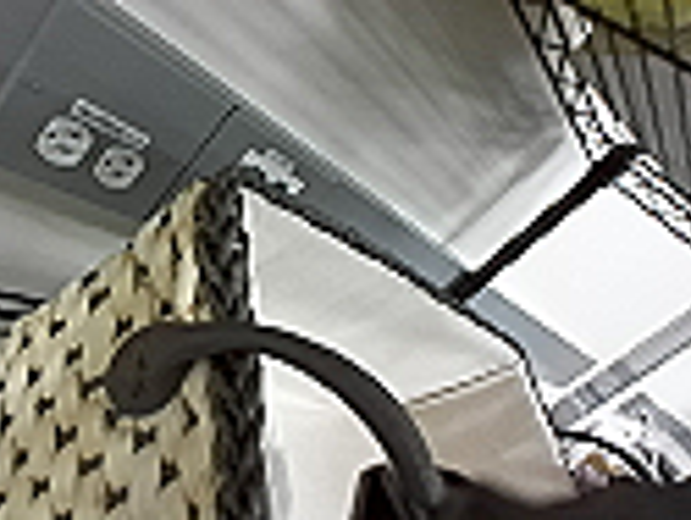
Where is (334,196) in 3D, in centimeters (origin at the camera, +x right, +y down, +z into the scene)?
(-1.1, -6.0, 47.3)

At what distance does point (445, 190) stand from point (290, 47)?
28.7 cm

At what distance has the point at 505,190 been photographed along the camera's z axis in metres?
0.676

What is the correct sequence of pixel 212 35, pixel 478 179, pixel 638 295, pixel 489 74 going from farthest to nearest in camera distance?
pixel 638 295, pixel 478 179, pixel 489 74, pixel 212 35

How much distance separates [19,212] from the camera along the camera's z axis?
0.380m

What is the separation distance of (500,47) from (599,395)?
1.743m

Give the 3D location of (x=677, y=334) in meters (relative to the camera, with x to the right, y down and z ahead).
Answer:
(1.113, 0.253, 1.740)

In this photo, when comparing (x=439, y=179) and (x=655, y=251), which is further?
(x=655, y=251)

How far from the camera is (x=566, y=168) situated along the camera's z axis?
2.302ft

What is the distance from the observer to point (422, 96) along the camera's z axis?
49.9 cm

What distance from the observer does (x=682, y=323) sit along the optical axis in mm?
1668

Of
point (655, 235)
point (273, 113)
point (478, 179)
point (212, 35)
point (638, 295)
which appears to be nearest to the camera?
point (212, 35)

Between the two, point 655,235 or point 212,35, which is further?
point 655,235

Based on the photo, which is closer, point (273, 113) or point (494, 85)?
point (273, 113)

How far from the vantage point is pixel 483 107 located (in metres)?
0.551

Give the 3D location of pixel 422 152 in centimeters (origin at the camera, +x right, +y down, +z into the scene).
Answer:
(8.4, -11.8, 55.3)

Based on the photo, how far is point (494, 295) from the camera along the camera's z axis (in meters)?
0.774

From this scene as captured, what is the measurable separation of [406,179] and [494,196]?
0.161 meters

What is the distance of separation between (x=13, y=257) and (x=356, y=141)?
0.331 m

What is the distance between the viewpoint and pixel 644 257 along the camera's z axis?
1.013 m

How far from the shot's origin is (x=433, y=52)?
47.0 cm

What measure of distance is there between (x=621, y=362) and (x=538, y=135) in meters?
1.399

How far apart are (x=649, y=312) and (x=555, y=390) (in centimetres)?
30.9
